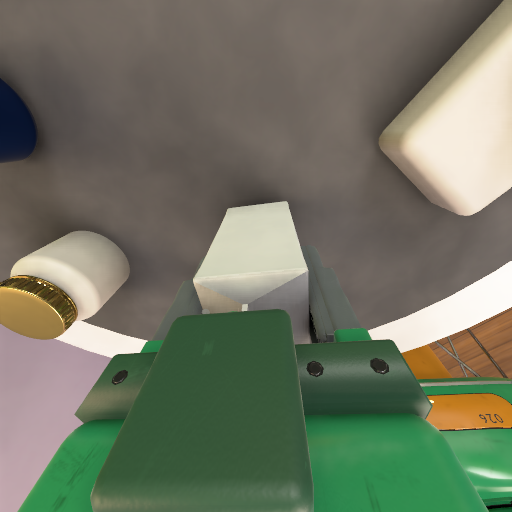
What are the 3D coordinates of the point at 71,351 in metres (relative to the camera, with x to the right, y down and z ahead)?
(-0.473, 0.245, 0.552)

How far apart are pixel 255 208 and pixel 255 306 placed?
11.3 cm

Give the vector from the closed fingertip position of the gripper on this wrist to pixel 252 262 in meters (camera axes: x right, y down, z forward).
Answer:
(-0.004, -0.005, -0.052)

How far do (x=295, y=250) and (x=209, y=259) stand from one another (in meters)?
0.05

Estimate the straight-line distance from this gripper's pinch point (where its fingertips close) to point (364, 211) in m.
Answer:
0.12

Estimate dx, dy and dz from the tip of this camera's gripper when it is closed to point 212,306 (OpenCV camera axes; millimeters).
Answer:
(-23, 16, -58)

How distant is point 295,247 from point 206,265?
0.05 metres

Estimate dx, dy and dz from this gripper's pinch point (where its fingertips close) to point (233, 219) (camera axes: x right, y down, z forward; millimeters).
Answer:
(-20, -36, 7)

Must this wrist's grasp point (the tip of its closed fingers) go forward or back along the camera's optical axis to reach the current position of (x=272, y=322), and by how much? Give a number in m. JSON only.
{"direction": "back", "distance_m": 0.107}

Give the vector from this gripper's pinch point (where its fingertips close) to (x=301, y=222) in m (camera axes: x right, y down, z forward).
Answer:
(0.042, -0.041, 0.055)

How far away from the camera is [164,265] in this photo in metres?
0.25

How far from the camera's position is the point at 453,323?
11.07 inches

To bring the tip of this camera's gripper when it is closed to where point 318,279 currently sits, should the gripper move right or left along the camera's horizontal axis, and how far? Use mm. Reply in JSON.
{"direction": "right", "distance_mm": 30}

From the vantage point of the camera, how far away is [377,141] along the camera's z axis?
175 millimetres

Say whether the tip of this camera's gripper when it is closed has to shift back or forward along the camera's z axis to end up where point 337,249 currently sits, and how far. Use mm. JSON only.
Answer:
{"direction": "forward", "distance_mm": 68}

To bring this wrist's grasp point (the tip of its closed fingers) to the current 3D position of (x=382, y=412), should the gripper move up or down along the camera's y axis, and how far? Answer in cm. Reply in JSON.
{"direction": "down", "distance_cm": 3.0}

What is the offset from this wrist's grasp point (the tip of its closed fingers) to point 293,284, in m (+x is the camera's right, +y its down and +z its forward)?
(0.013, 0.004, -0.065)

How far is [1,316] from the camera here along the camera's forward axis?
0.17 m

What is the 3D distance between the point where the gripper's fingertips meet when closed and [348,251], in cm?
11.8

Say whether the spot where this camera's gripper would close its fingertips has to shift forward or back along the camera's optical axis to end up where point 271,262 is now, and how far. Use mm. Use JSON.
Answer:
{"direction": "back", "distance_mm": 54}
